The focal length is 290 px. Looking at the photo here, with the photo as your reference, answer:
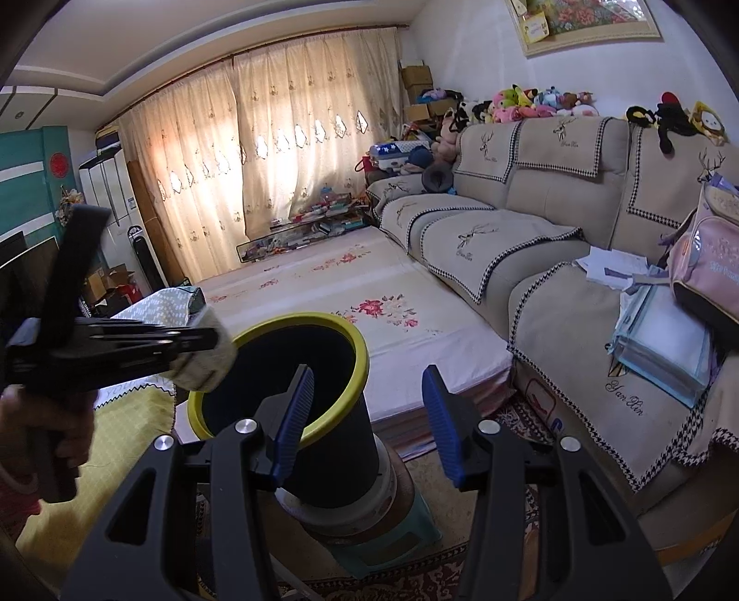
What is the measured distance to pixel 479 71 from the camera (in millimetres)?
1489

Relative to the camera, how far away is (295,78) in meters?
2.053

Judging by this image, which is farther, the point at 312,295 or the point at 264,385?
the point at 312,295

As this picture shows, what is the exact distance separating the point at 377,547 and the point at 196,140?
3171 millimetres

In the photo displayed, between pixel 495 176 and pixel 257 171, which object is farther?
pixel 257 171

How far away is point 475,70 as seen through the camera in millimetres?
1527

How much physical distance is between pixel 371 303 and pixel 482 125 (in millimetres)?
1472

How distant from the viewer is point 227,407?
0.345m

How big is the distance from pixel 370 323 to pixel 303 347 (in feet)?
2.623

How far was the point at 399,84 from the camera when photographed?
223.9 centimetres

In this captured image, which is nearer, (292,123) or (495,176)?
(495,176)

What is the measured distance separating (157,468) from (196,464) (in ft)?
0.041

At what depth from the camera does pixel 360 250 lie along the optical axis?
6.635 feet

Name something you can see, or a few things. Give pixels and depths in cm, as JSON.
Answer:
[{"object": "bin", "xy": [356, 342], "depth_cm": 31.9}, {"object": "beige sofa", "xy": [545, 222], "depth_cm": 102.3}, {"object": "teal stool", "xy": [407, 541], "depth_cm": 44.7}, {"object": "yellow-clothed table", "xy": [134, 407], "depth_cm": 22.2}, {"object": "bowl", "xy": [208, 368], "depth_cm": 20.4}]

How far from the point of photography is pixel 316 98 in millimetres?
2208

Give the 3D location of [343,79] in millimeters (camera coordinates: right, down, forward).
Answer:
(-229, -2187, 2149)

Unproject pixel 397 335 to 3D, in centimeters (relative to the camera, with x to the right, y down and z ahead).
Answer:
(11.8, 12.7, 108.8)

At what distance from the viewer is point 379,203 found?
2.030 metres
